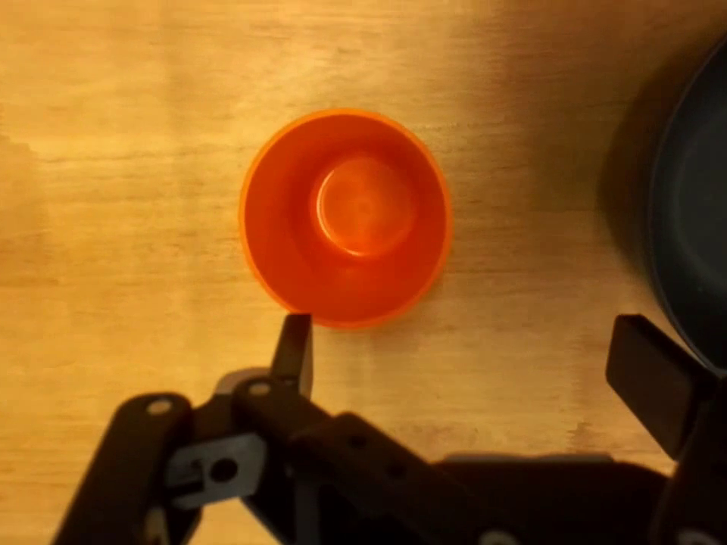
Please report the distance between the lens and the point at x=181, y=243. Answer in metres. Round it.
0.29 meters.
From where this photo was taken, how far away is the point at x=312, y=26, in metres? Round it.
0.27 meters.
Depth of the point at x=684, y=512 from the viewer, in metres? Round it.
0.07 meters.
